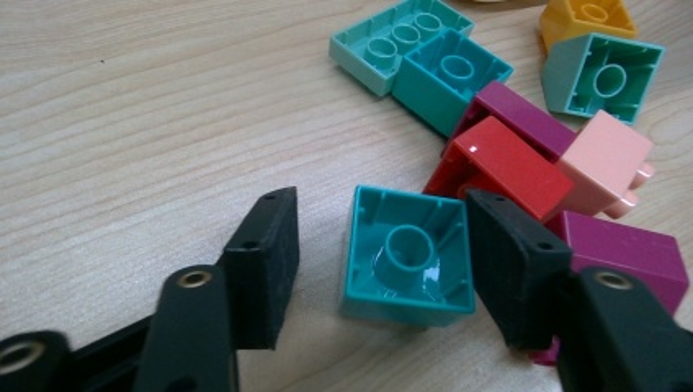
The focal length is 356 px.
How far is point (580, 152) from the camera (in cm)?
10.6
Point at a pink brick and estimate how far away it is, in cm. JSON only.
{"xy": [608, 162], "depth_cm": 10.5}
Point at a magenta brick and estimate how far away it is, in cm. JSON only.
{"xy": [627, 252], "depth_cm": 8.9}
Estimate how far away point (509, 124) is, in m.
0.111
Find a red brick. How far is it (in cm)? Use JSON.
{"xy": [499, 167], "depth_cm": 9.9}
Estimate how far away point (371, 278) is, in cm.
8.7
